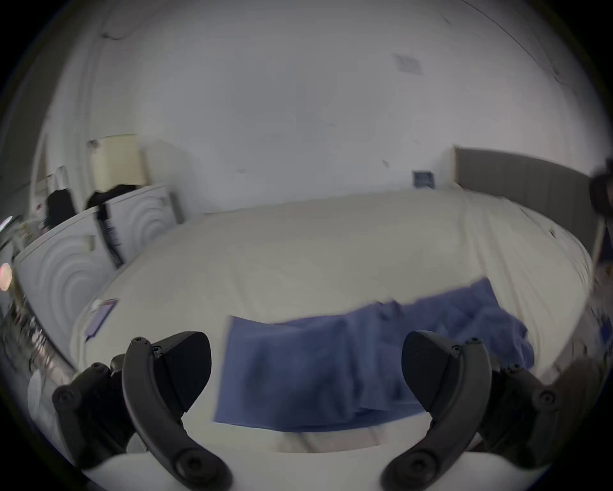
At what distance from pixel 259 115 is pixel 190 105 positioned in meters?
0.591

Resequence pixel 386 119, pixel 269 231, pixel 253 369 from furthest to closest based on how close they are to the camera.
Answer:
pixel 386 119 > pixel 269 231 > pixel 253 369

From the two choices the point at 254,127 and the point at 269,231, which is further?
the point at 254,127

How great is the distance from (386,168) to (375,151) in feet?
0.464

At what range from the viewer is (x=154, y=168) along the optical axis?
1091 mm

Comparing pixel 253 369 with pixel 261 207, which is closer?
pixel 253 369

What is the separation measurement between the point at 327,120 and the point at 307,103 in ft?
0.563

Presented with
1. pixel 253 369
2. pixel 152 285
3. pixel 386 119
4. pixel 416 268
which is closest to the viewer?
pixel 253 369

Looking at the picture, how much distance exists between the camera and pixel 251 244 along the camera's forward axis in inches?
21.63

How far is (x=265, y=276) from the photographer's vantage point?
1.263 ft

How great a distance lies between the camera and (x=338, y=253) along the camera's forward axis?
427 millimetres

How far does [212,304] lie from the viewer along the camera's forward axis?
0.322 meters

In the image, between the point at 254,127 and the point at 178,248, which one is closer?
the point at 178,248

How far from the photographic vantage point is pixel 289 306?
0.983 feet

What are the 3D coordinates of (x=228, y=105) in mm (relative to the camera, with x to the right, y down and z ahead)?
(-536, -957, 918)

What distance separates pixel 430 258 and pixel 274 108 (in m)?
1.195

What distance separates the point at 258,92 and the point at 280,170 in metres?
0.580

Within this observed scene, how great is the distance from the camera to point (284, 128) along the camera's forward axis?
100.3cm

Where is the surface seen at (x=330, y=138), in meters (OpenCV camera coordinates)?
(0.151, -0.688, 1.027)

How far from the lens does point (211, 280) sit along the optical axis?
39.8 cm

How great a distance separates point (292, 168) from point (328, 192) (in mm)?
289

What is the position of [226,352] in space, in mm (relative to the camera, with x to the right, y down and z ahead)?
(-118, 156, 220)

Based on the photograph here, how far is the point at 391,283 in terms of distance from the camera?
31.0 cm
